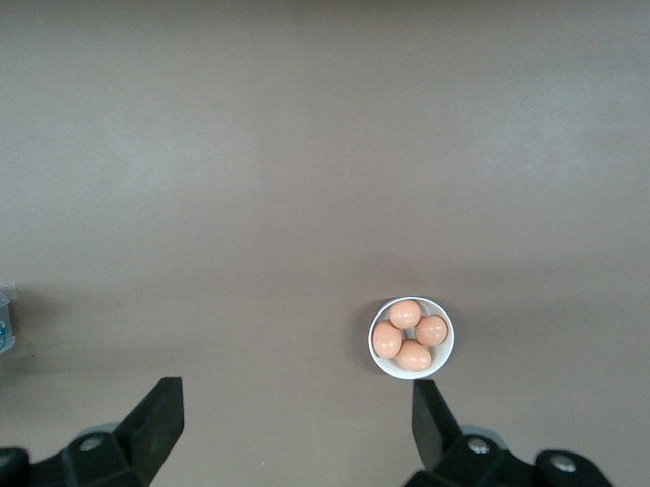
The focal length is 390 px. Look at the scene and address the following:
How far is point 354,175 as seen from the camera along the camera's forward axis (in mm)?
552

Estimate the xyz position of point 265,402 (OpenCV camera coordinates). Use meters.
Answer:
(-0.094, 0.240, 0.598)

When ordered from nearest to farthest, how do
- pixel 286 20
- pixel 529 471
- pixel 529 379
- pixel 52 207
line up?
1. pixel 529 471
2. pixel 286 20
3. pixel 52 207
4. pixel 529 379

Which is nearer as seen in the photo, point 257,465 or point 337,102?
point 337,102

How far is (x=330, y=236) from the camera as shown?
56.4 centimetres

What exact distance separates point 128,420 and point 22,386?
2.112 ft

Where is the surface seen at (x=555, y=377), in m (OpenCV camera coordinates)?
(0.347, 0.203, 0.593)

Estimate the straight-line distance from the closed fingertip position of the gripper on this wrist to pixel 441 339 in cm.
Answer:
41.7

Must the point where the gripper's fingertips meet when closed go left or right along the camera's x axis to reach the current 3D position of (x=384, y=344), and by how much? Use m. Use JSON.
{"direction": "right", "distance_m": 0.089}

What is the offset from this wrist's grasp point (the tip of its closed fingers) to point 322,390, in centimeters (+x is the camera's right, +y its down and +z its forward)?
(0.4, 16.1, 43.2)

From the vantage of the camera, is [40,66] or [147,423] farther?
[40,66]

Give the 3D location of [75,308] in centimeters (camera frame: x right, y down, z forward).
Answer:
(-37.3, 9.5, 57.8)

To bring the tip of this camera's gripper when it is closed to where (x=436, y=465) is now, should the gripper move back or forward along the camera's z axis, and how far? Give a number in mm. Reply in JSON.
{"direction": "back", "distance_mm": 63}

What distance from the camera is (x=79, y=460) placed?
0.10 m

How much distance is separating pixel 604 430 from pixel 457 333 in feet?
0.94

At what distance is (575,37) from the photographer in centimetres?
52.7

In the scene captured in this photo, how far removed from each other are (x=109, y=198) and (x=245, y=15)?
0.32m

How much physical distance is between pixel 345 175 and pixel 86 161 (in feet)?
1.20

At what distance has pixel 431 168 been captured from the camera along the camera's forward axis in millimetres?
551

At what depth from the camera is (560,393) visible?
23.49 inches

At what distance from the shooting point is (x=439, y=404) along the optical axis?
12.6 centimetres

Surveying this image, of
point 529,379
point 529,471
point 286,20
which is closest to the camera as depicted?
point 529,471

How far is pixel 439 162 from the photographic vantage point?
21.64 inches

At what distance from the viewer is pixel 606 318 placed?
58.2 cm

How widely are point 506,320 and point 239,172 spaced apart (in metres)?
0.45

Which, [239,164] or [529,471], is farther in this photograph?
[239,164]

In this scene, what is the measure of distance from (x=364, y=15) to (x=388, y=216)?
0.893 feet
